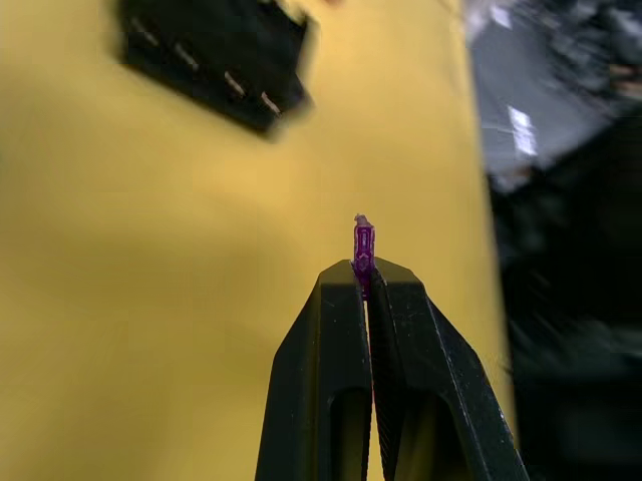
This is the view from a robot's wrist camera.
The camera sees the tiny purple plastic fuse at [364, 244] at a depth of nine centimetres.
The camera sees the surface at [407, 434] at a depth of six centimetres.
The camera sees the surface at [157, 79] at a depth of fourteen centimetres.
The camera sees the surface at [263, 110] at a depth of fifteen centimetres.
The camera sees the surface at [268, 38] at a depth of fifteen centimetres.
